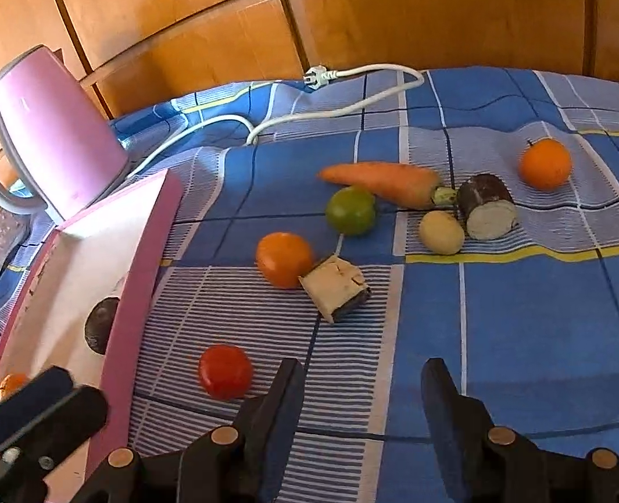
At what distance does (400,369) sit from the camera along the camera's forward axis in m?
0.16

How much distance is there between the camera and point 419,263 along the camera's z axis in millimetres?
207

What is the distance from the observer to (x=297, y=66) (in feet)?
1.48

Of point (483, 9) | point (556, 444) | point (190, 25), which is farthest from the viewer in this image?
point (190, 25)

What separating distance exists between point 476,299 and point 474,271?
2.0cm

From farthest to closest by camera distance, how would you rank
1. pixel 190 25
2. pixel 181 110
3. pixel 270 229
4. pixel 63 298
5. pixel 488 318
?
pixel 181 110
pixel 190 25
pixel 63 298
pixel 270 229
pixel 488 318

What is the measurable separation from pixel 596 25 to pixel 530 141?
10.77 inches

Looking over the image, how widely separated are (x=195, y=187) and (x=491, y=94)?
32.1cm

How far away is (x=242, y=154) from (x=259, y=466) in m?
0.30

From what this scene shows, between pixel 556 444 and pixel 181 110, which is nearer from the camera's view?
pixel 556 444

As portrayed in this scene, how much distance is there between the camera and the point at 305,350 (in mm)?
187

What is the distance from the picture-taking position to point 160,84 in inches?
19.81

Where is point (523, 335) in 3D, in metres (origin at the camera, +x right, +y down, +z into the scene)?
(0.106, 0.042, 0.152)

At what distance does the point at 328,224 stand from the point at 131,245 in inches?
7.55

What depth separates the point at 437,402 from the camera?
3.63 inches

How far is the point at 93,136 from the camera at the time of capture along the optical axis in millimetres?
390

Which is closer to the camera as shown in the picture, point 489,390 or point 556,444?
point 556,444

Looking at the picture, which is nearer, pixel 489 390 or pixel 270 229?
pixel 489 390

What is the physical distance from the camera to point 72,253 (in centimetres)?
35.3

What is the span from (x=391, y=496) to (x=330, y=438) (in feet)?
0.13

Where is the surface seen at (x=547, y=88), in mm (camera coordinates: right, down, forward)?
(256, -189, 304)

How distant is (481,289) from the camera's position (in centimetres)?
18.0

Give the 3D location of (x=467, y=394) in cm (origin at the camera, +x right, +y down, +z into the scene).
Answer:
(7.0, 6.5, 14.1)
